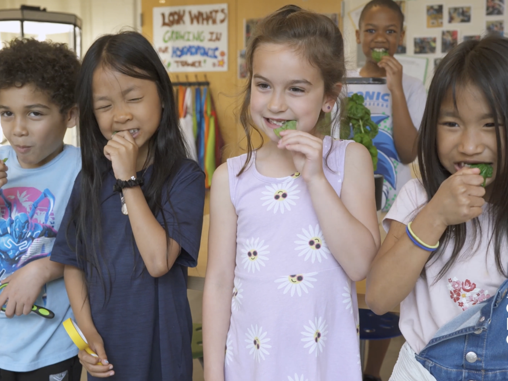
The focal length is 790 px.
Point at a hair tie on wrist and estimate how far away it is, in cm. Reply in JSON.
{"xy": [419, 241], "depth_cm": 137.3}
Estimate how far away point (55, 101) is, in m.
1.715
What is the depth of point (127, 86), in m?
1.598
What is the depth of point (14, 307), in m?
1.648
